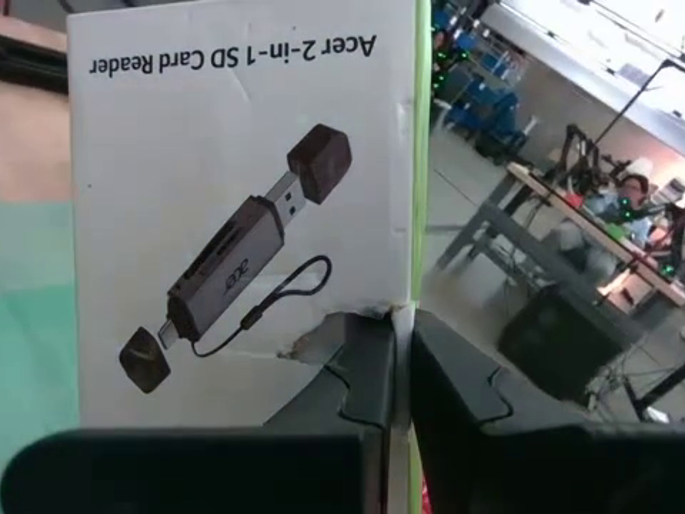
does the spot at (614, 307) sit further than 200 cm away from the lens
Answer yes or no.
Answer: yes
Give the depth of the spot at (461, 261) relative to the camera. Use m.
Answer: 3.397 m
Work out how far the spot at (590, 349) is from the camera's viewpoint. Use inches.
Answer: 94.1 in
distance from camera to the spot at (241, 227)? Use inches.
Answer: 4.2 in
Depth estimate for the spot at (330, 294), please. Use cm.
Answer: 10.3 cm
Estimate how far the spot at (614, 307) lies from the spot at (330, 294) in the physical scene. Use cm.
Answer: 303.7 cm
